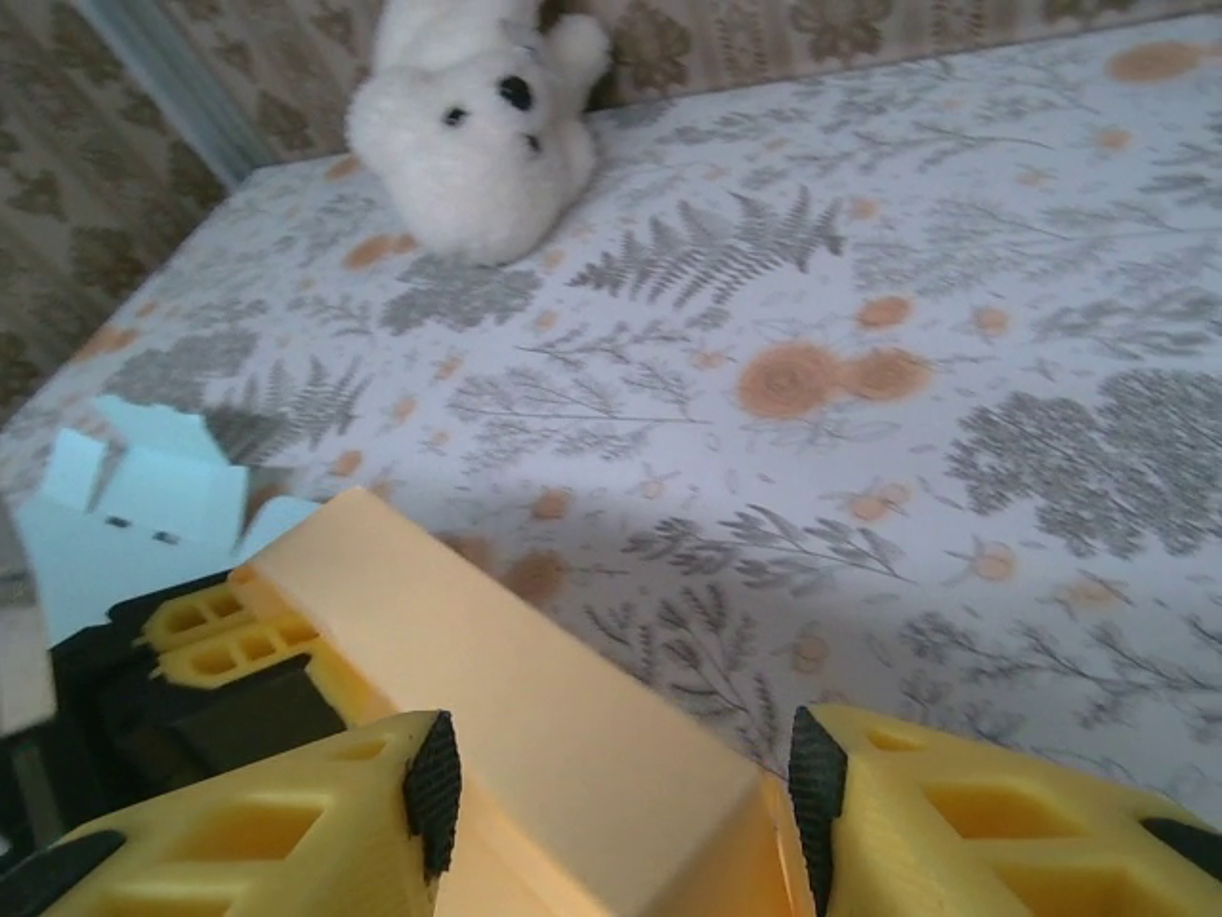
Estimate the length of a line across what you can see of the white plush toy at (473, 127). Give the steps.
Physical size ≈ 15.0 cm
Edge pixels: (350, 111), (592, 143)
Size in pixels = √((592 − 350)² + (143 − 111)²) = 244 px
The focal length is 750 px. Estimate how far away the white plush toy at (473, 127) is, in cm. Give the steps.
Depth = focal length × physical size ÷ size in pixels = 750 × 15.0 ÷ 244 = 46.1 cm
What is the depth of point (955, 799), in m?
0.071
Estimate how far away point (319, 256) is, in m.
0.585
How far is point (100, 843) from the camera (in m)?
0.061
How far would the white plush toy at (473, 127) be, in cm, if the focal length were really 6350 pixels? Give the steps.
Depth = focal length × physical size ÷ size in pixels = 6350 × 15.0 ÷ 244 = 390.4 cm
